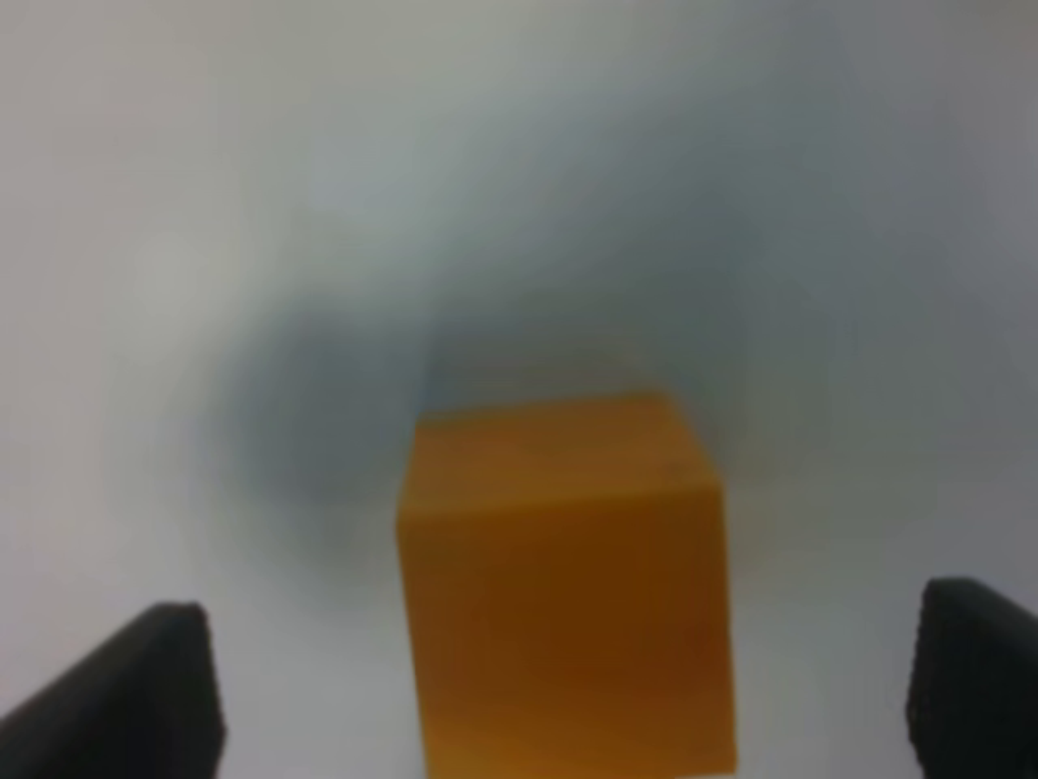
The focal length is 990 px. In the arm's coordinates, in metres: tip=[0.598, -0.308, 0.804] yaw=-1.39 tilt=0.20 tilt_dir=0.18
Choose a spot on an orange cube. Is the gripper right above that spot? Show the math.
Orange cube: pixel (563, 585)
Where the gripper would land: (542, 632)
Offset right in the image ~ 0.002 m
Offset up in the image ~ 0.007 m
Image right, in the arm's axes = (cos(yaw), sin(yaw)) = (cos(-1.39), sin(-1.39)) = (0.180, -0.984)
Image up, in the arm's axes = (-sin(yaw), cos(yaw)) = (0.984, 0.180)
Move = offset right * image right + offset up * image up = 0.002 * (0.180, -0.984) + 0.007 * (0.984, 0.180) = (0.007, -0.001) m
Goal = tip + move = (0.598, -0.308) + (0.007, -0.001) = (0.605, -0.309) m
Distance to move = sqrt(0.007**2 + (-0.001)**2) = 0.007 m
Lined up (within 0.02 m)? 0.007 < 0.02, so yes
